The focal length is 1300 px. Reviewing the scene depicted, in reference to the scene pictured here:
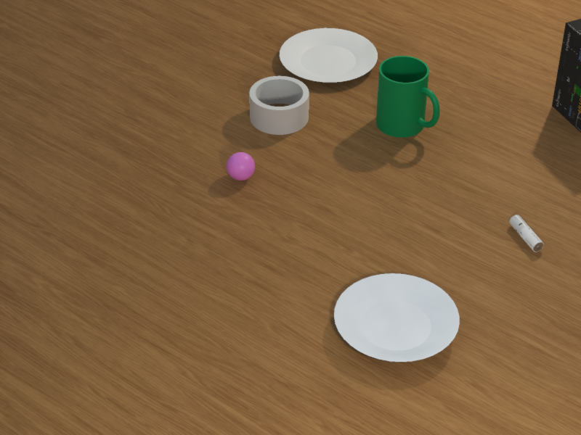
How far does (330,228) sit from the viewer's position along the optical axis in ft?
6.20

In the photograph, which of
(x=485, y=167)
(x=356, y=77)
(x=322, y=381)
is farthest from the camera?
(x=356, y=77)

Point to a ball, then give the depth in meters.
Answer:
[240,166], 1.943 meters

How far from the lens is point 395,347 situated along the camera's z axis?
1.70 metres

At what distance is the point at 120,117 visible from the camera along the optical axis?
6.873 feet

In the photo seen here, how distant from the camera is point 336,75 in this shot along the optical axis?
2177 millimetres

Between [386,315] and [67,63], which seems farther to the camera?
[67,63]

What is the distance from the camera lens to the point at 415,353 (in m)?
1.68

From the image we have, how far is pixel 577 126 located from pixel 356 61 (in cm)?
39.2

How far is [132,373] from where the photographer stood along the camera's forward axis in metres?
1.67

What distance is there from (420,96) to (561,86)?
9.46 inches

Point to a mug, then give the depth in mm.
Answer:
(404, 97), 2007 mm

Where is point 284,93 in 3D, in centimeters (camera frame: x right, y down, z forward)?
(-1.0, -20.2, 211.1)

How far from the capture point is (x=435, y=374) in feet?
5.49

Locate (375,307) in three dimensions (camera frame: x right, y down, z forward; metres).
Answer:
(0.115, 0.122, 1.759)

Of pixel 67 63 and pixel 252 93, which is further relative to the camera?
pixel 67 63

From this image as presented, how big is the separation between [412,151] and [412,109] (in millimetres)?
67

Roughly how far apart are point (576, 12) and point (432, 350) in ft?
3.01

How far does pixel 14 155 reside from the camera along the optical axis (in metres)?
2.02
